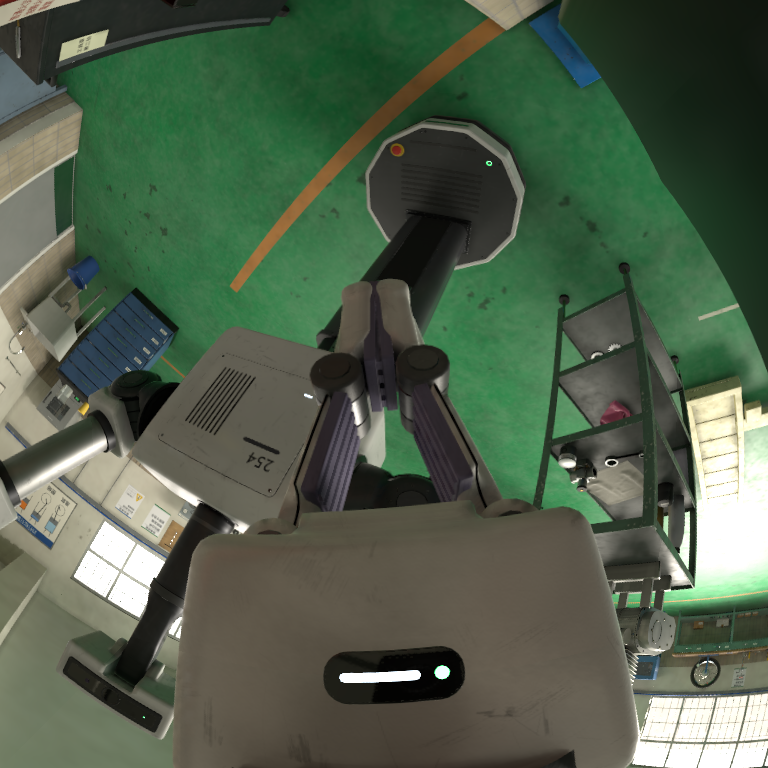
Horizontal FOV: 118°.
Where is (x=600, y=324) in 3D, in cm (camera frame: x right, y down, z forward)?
(87.8, -24.1, 132.9)

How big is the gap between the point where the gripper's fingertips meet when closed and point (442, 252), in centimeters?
101.0

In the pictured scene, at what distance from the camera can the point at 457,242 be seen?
1.119 m

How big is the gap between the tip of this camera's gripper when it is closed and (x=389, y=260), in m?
0.953

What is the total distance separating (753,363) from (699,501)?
151.6 centimetres

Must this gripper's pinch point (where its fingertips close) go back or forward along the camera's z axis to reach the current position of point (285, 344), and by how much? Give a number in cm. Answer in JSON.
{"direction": "forward", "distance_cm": 41.7}

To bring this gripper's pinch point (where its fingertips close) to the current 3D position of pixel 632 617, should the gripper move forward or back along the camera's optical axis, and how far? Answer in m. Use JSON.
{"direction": "forward", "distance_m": 0.583}

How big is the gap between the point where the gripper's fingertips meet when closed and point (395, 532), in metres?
0.090

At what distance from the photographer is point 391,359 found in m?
0.106

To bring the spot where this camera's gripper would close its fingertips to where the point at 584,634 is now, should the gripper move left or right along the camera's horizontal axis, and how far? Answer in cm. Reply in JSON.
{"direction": "right", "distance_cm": 3.1}

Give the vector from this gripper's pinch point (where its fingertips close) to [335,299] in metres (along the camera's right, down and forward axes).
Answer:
(-0.275, -0.463, 1.952)

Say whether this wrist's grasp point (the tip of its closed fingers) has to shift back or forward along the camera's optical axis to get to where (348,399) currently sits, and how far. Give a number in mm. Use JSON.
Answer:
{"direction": "back", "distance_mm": 37}

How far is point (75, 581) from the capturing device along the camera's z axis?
343.7cm

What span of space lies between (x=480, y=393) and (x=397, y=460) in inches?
53.67

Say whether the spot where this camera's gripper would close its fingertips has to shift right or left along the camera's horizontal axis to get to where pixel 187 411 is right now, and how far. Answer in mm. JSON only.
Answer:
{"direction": "left", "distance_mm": 274}

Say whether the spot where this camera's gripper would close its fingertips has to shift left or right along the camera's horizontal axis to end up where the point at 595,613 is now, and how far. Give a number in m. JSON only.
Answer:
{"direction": "right", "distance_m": 0.033}

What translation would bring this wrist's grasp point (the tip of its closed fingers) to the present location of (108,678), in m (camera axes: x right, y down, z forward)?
(-0.309, 0.353, 0.109)

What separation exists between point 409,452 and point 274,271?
184.5 cm

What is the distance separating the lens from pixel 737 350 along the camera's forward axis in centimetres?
122.2

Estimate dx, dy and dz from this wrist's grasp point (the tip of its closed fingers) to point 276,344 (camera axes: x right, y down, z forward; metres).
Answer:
(-0.162, -0.040, 0.417)
